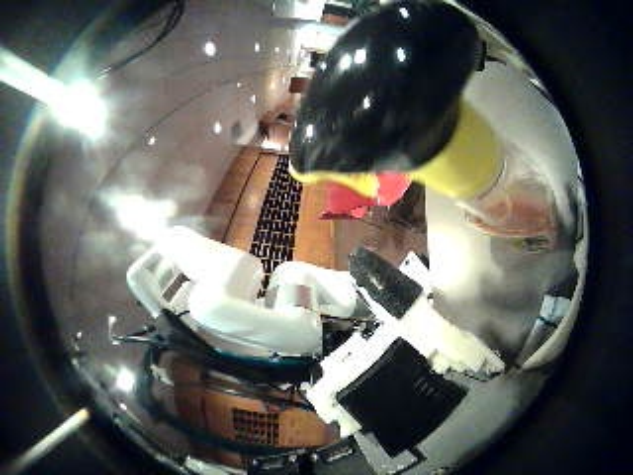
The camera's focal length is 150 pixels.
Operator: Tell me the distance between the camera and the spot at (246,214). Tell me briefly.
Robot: Approximately 2.57 m.
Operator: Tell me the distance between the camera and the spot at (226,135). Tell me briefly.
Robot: Approximately 2.24 m.
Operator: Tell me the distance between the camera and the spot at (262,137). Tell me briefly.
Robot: Approximately 3.41 m.
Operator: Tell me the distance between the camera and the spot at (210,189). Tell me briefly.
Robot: Approximately 2.35 m.
